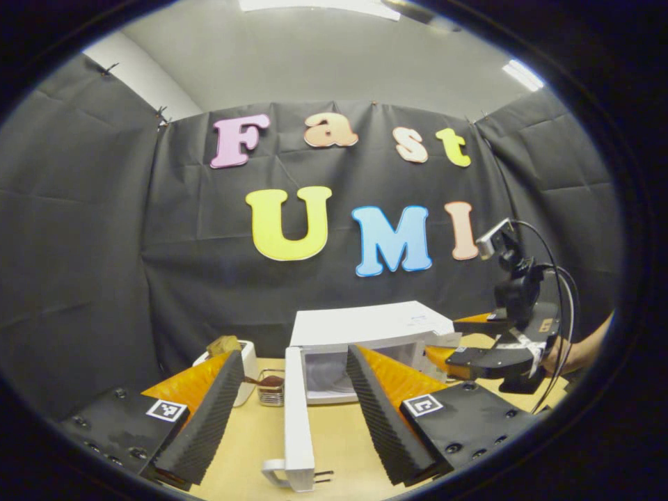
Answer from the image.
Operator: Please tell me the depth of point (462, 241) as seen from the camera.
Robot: 0.956 m.
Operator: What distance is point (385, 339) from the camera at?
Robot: 0.460 m.
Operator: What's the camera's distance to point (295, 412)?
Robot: 0.225 m.
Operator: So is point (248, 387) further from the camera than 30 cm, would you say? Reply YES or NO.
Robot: YES.
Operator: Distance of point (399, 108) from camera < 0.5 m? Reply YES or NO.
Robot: NO.
